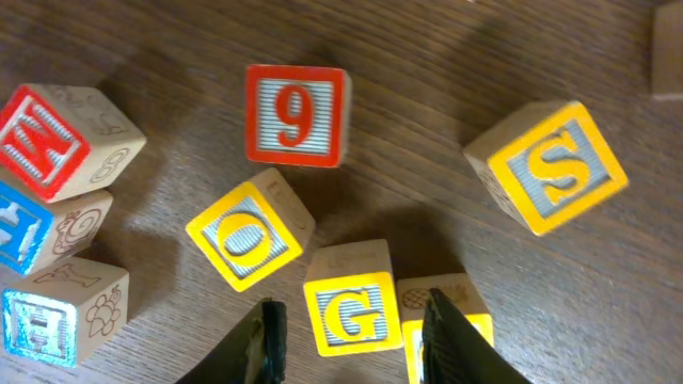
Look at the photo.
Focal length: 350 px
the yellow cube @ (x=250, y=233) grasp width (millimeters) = 39
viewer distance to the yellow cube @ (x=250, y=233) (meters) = 0.12
